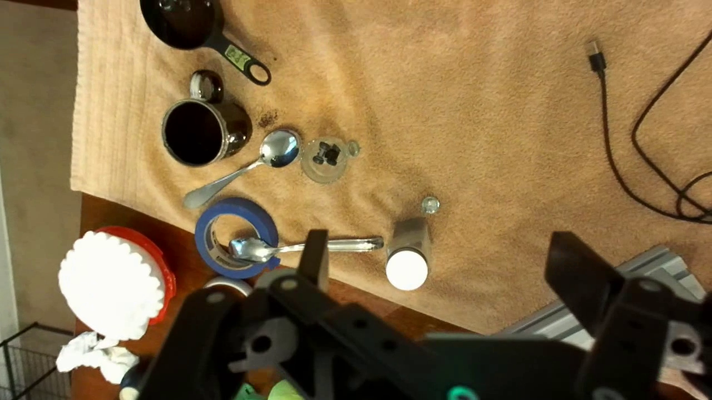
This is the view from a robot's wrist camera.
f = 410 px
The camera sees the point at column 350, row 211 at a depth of 0.52 meters.
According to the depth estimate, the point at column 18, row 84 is 1.51 meters from the camera.
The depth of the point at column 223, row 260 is 0.56 meters.
